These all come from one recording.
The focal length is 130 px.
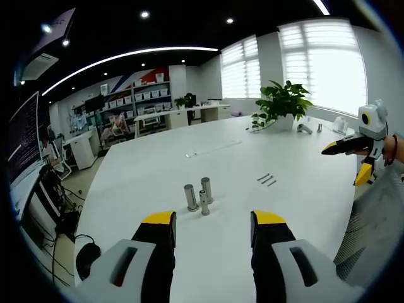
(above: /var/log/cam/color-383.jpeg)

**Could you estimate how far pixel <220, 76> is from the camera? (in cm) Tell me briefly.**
Pixel <220, 76> sits about 405cm away.

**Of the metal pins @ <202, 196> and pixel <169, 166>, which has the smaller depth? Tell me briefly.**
It looks like the metal pins @ <202, 196> is nearer.

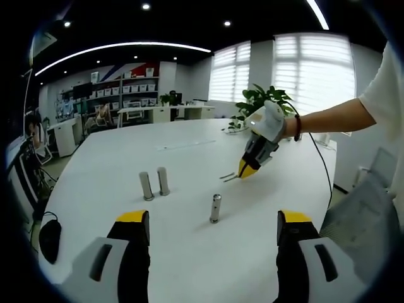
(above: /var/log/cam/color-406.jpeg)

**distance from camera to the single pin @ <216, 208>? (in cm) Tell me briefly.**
Depth: 22cm.

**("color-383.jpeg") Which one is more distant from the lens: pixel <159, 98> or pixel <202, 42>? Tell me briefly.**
Pixel <159, 98>, it's more distant.

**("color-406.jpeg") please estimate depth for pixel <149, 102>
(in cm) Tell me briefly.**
That's 451cm.

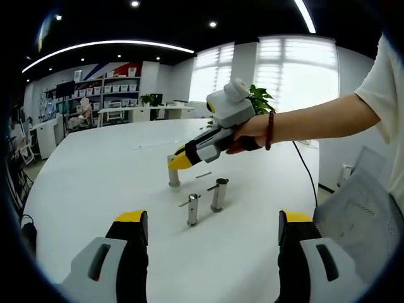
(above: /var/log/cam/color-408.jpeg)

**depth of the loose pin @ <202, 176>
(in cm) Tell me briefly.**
35cm.

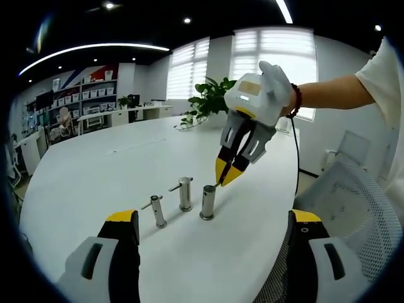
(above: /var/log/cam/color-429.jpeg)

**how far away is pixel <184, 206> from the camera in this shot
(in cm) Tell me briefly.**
That's 23cm.

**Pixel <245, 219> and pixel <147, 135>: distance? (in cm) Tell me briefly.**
Around 65cm, point to point.

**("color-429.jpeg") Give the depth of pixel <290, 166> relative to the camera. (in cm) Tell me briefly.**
44cm.

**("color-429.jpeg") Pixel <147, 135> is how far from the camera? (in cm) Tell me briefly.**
It's roughly 67cm from the lens.

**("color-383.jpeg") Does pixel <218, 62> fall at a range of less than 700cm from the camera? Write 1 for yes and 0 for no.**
1

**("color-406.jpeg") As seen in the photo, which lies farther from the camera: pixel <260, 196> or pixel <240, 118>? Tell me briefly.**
That would be pixel <240, 118>.

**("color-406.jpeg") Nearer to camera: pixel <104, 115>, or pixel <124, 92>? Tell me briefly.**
Pixel <104, 115> is nearer.

